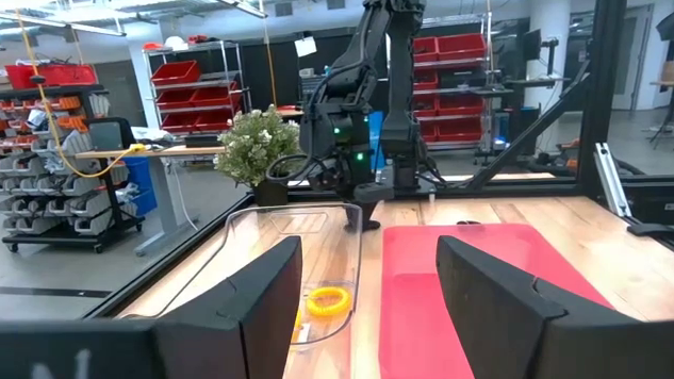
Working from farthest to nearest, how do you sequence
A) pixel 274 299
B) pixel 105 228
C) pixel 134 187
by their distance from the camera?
pixel 134 187 > pixel 105 228 > pixel 274 299

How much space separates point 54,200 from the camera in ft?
9.226

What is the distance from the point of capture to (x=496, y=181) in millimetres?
785

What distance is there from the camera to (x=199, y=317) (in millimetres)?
58

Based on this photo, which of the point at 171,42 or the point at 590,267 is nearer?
the point at 590,267

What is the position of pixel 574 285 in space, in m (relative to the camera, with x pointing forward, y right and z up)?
(0.320, 0.225, -0.091)

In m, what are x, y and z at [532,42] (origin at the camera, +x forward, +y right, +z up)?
(3.552, 2.039, 1.534)

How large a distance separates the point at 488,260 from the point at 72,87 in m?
3.258

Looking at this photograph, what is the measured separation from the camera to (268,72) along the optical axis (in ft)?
15.524

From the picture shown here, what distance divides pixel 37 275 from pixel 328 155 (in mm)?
3070

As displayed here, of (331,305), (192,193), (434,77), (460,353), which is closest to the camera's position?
(460,353)

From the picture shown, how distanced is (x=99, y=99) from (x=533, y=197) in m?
3.190

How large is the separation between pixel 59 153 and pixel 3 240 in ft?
3.784

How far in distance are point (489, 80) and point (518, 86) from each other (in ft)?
1.868

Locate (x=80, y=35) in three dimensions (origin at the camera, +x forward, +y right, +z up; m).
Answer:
(4.502, -3.341, 2.003)

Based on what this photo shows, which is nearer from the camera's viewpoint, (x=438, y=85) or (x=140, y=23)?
(x=438, y=85)

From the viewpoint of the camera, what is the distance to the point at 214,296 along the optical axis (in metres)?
0.066

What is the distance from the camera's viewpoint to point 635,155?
3.263 m

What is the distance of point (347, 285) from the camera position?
463 mm

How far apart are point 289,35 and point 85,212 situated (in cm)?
327.8

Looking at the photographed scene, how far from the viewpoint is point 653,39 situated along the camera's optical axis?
4.041 meters

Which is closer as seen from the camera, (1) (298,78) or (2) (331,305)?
(2) (331,305)

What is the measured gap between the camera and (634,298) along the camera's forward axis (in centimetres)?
38.8
